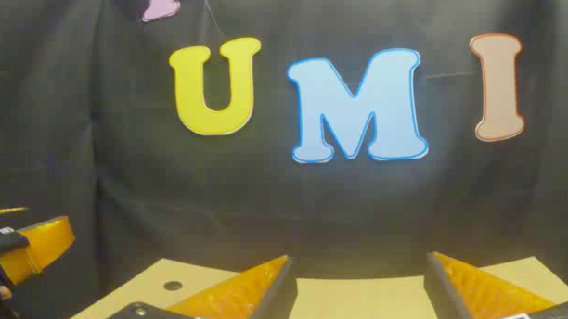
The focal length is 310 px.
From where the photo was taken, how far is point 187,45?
905mm

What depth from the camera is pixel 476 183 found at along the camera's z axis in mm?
671

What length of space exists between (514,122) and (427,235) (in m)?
0.43

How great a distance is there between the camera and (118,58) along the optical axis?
976 mm

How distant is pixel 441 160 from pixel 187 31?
36.32 inches

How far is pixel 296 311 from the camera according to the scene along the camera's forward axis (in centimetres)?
64.8

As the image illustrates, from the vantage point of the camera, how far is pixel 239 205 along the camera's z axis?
2.895ft

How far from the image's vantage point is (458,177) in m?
0.68

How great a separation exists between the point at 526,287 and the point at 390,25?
0.88m

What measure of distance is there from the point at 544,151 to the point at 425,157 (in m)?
0.36

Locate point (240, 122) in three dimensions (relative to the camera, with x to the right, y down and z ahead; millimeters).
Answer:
(-129, -117, 864)

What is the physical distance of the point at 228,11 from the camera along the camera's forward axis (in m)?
0.86

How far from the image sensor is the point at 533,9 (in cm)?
54.9

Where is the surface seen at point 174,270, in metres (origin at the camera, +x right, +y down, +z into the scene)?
(-0.367, 0.401, 0.857)

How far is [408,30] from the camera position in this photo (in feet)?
2.25

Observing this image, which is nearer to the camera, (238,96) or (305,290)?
(305,290)

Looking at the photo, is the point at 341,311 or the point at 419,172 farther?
the point at 419,172

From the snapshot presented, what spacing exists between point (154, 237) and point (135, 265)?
0.18m

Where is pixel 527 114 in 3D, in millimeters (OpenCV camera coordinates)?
(655, -123, 606)

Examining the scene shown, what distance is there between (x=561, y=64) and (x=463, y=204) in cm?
55.3

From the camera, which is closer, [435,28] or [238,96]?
[435,28]
